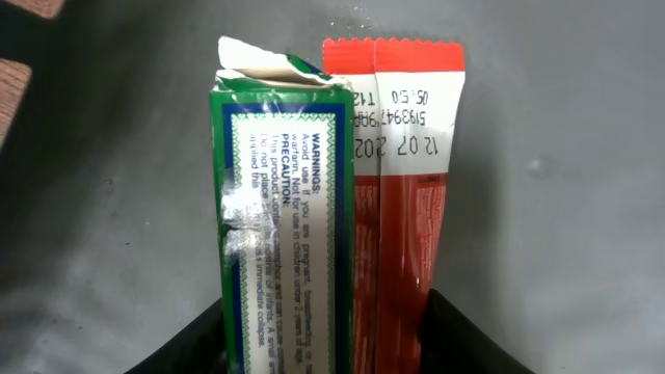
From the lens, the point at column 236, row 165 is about 2.5 inches away.
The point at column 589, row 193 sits 3.8 inches from the camera.
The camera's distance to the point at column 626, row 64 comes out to 3.5 inches.
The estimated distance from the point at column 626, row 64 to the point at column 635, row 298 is 2.7 inches.
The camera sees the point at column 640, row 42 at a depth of 3.5 inches.
